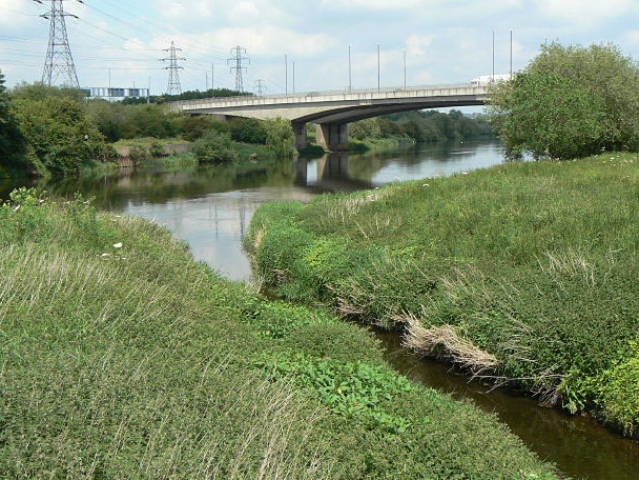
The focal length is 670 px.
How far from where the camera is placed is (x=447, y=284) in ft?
44.0

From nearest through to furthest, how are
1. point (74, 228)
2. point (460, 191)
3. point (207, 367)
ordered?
point (207, 367) → point (74, 228) → point (460, 191)

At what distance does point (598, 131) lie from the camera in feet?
124

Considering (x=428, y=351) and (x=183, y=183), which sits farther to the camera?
(x=183, y=183)

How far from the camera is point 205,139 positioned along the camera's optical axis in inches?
2979

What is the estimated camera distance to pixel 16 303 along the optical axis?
9.37m

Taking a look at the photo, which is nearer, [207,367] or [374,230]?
[207,367]

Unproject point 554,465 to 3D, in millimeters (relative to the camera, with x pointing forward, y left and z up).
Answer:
(8582, -2998, -2877)

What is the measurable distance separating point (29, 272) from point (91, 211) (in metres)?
7.21

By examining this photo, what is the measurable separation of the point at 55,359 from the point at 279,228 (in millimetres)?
14360

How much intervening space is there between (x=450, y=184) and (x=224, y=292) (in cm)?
1348

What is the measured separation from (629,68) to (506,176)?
2337cm

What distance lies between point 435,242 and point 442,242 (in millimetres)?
183

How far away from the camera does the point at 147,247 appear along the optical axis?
54.7 feet

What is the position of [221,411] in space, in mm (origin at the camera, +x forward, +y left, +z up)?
(7082, 1039, -1805)

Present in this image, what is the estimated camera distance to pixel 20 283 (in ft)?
32.7

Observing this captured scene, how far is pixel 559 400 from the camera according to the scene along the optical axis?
1094 cm

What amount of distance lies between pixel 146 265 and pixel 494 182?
1479 cm

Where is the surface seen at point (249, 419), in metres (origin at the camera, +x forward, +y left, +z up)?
(7.04, 0.73, -1.88)

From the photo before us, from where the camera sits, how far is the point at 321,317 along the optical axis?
13838mm

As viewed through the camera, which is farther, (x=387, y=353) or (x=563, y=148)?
(x=563, y=148)

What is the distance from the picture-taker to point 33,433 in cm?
588

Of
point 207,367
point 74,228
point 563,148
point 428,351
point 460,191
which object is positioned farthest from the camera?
point 563,148
